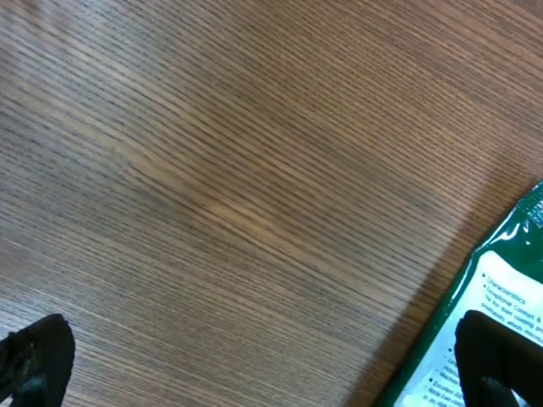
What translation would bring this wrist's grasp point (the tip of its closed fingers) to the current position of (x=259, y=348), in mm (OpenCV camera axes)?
(-3, 30, 65)

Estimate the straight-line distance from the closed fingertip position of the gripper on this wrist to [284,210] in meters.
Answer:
0.07

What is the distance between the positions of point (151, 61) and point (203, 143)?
1.45 inches

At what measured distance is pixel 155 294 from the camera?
0.15 m

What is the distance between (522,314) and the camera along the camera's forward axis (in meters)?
0.17

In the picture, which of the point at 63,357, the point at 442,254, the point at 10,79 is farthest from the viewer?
the point at 442,254

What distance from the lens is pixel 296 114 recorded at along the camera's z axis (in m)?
0.15

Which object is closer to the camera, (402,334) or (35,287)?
(35,287)

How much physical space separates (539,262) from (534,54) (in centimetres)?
9.3

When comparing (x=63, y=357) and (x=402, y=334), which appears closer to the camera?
(x=63, y=357)

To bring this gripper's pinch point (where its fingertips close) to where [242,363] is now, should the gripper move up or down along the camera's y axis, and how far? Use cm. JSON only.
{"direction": "down", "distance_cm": 3.6}

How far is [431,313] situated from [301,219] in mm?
75

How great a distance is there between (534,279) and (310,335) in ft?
0.35

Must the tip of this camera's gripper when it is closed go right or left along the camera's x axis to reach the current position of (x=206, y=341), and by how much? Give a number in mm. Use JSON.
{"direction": "left", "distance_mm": 25}

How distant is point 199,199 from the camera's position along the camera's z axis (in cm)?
15.0

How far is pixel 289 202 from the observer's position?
0.505ft

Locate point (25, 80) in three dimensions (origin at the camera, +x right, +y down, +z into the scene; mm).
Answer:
(-94, -47, 137)

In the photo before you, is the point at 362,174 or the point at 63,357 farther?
the point at 362,174

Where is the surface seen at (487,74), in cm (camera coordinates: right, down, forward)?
(9.2, -5.5, 15.8)

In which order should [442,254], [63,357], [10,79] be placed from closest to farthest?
[63,357] → [10,79] → [442,254]

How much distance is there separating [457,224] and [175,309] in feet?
0.42

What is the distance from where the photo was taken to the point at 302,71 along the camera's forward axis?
0.488ft

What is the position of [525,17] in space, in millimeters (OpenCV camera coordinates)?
(108, -79, 157)

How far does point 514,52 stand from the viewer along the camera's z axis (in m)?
0.16

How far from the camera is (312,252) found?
15.8 cm

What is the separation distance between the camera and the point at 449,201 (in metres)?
0.16

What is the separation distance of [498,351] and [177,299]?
116 millimetres
